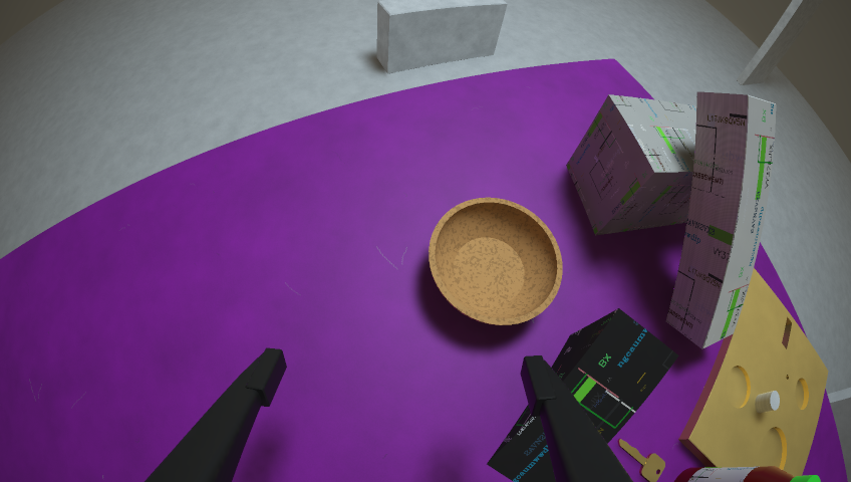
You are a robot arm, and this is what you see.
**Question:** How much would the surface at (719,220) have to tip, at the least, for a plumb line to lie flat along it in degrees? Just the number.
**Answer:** 0

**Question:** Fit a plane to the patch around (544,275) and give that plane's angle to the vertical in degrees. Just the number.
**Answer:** 34

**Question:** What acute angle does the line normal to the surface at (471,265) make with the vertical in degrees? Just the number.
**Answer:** 0

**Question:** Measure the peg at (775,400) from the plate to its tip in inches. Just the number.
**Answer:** 0.7

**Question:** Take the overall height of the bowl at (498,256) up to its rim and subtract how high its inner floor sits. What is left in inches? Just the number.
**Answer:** 0.9

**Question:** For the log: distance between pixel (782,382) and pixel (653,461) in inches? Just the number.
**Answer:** 6.8

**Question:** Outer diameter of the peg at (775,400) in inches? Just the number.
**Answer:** 0.7

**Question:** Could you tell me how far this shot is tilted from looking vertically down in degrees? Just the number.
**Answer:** 27

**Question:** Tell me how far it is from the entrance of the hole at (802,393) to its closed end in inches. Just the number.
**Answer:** 0.3

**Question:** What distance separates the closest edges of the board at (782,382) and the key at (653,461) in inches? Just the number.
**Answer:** 0.9

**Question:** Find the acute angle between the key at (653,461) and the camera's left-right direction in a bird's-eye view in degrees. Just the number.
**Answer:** 43

